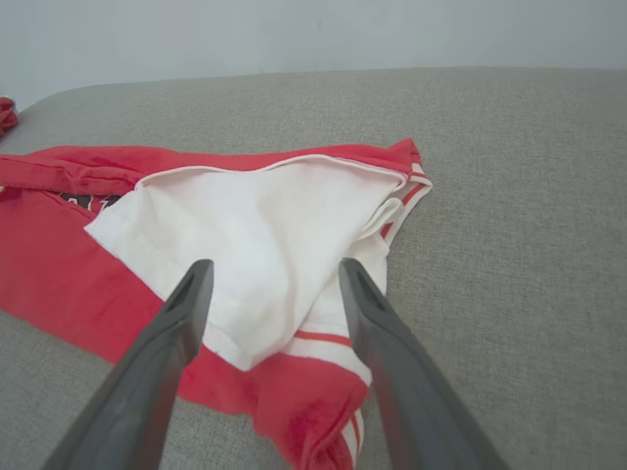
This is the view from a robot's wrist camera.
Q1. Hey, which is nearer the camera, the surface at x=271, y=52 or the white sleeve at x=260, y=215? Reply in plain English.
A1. That's the white sleeve at x=260, y=215.

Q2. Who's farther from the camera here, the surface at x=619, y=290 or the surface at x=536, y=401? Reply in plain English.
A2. The surface at x=619, y=290 is deeper.

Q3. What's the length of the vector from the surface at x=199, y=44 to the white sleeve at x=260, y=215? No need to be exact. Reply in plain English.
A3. Looks like 53 cm.

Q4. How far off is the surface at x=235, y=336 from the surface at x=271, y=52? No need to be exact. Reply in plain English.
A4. Around 52 cm, point to point.

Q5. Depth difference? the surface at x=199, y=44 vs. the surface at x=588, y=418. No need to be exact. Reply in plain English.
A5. 42 cm behind.

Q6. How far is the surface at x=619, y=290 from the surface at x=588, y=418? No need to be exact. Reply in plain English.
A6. The distance is about 6 cm.

